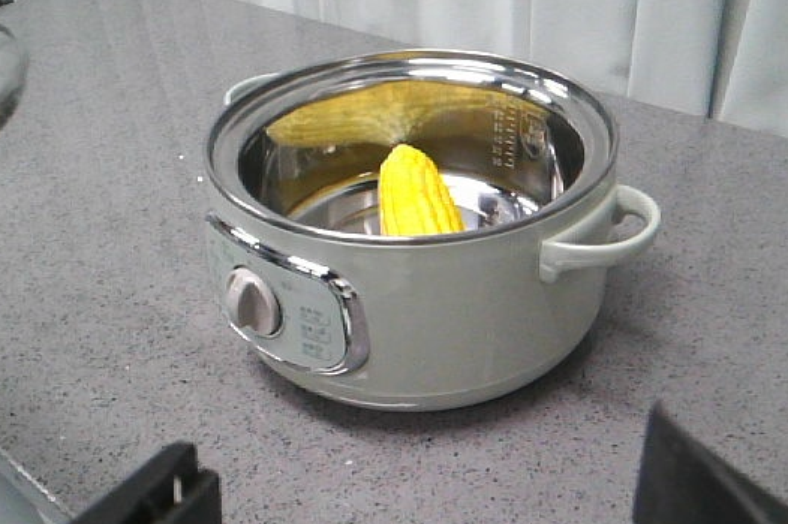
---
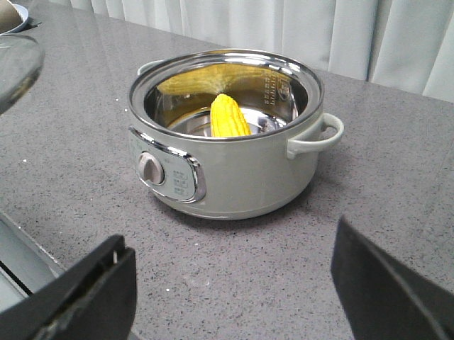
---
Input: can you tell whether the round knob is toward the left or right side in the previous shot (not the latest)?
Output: left
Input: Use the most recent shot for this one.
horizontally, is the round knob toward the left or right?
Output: left
